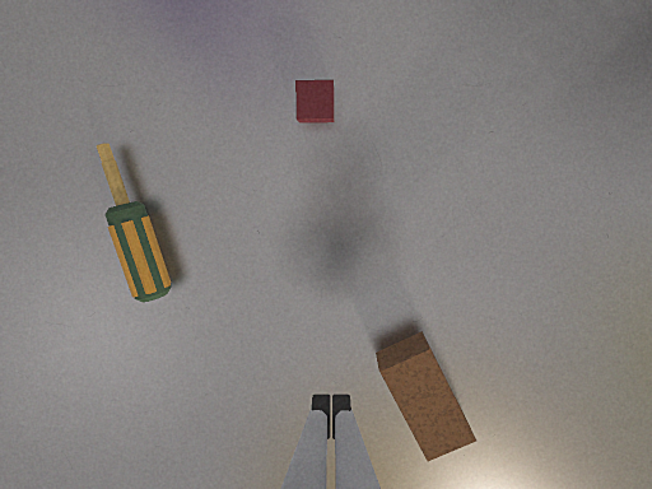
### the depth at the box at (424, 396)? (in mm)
about 245 mm

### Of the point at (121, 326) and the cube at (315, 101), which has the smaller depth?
the cube at (315, 101)

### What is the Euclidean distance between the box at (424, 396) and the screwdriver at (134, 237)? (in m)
about 0.190 m

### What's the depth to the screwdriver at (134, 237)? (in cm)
about 23.6 cm

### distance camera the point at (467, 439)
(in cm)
about 25.0 cm

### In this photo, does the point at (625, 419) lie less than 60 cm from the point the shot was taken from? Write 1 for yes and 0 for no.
1

